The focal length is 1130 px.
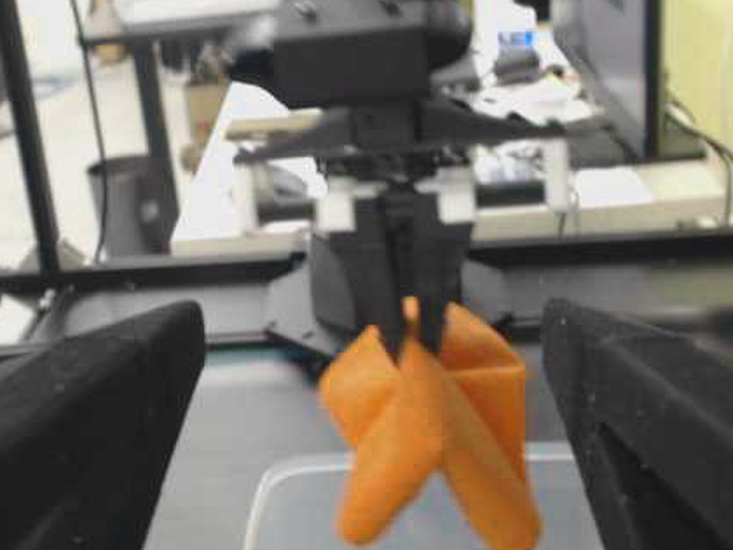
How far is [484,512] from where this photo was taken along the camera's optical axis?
42.9cm

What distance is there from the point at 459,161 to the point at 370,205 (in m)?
0.044

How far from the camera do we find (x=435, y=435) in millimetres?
419

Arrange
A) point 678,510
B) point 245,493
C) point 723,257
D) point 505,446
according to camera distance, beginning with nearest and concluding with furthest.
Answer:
point 678,510, point 505,446, point 245,493, point 723,257

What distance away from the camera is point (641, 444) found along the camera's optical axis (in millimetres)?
131

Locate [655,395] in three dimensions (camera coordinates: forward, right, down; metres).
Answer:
(0.121, 0.031, 0.013)

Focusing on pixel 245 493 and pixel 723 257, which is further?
pixel 723 257

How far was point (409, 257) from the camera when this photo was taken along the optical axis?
505 millimetres

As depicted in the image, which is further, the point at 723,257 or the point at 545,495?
the point at 723,257

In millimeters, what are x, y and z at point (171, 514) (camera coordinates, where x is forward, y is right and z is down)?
(661, -114, 140)

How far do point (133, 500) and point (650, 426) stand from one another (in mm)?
62

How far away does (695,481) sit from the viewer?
11.5 cm

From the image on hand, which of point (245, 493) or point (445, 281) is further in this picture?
point (245, 493)

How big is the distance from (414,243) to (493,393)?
0.260 ft

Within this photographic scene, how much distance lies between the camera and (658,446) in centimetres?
12.5

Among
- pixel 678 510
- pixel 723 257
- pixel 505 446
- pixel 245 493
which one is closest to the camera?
pixel 678 510

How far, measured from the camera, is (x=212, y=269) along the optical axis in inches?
38.21

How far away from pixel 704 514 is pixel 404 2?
0.391 meters

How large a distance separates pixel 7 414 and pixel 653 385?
66mm

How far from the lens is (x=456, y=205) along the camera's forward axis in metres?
0.502

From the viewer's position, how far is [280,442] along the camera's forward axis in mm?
725

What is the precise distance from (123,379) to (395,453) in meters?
0.297

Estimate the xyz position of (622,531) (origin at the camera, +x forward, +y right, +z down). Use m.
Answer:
(0.131, 0.029, 0.030)
